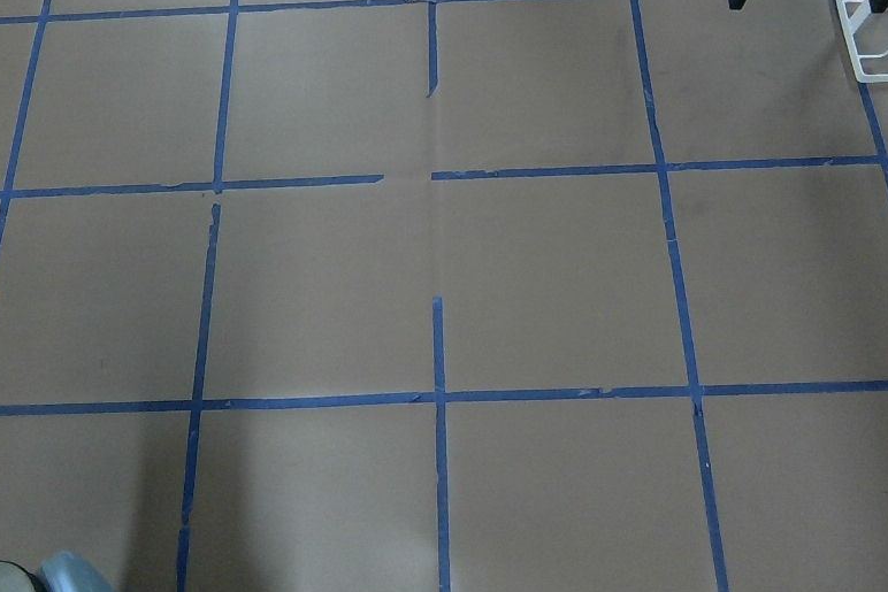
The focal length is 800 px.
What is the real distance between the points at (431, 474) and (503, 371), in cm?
11.9
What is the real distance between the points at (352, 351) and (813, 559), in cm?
45.8
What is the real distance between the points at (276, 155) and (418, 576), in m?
0.456
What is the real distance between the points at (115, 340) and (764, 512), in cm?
64.9
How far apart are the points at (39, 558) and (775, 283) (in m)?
0.758
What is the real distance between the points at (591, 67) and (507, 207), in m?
0.204
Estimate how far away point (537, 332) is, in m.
0.806
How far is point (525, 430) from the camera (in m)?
0.771
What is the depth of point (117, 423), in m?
0.795
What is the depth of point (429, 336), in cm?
80.7
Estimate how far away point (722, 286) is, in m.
0.817
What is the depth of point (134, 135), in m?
0.931
